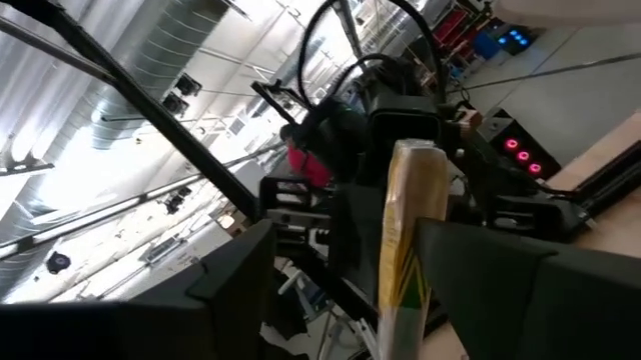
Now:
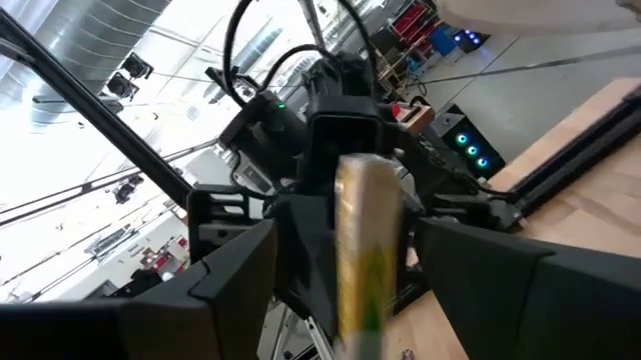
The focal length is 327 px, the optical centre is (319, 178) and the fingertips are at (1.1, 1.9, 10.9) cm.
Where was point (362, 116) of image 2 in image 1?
[421, 114]
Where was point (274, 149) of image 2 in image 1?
[338, 147]
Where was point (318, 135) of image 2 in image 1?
[378, 131]
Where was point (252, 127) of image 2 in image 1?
[319, 127]
